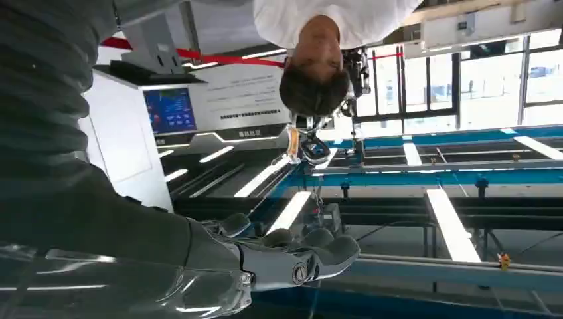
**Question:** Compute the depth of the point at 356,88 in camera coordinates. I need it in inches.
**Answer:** 165.0 in

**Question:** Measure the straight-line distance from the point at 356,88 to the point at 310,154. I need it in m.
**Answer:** 2.375 m

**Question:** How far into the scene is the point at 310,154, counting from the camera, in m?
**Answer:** 2.224 m

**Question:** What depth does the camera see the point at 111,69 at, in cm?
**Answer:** 127.5 cm

